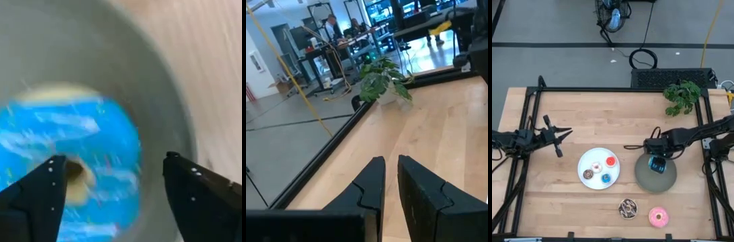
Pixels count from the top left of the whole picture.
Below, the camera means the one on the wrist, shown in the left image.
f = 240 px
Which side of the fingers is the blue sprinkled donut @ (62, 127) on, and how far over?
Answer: 0.023 metres to the left
